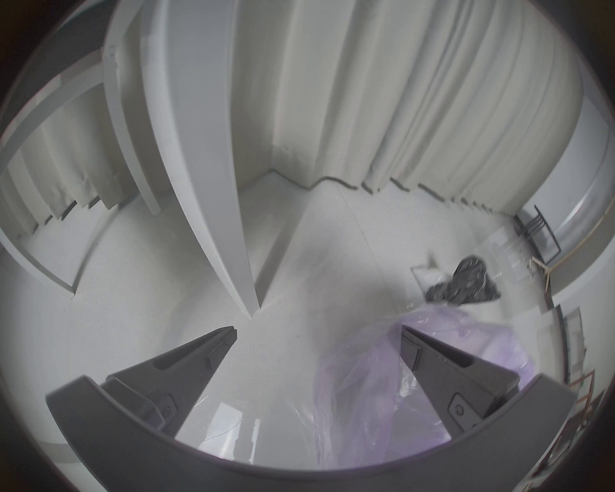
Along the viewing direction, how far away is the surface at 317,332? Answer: 278 millimetres
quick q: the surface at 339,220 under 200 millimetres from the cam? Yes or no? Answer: no
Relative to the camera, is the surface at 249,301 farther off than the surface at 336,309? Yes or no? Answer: no
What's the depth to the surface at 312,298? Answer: 310 millimetres
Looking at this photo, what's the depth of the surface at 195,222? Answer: 89 millimetres
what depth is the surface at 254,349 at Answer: 239 millimetres
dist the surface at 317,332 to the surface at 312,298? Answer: 66 millimetres
